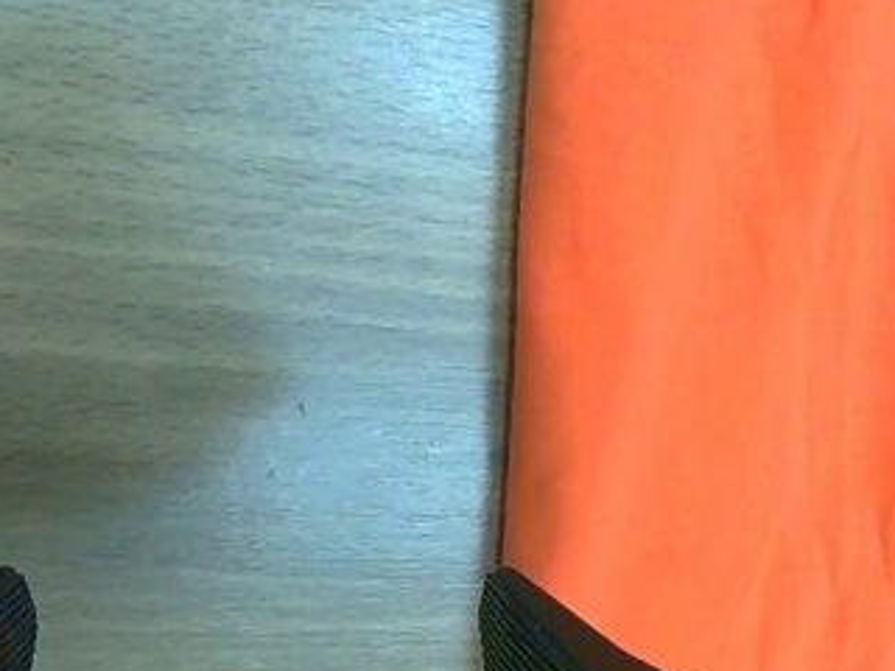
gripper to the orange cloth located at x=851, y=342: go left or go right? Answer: Right.
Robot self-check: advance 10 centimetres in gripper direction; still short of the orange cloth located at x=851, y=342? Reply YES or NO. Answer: NO.
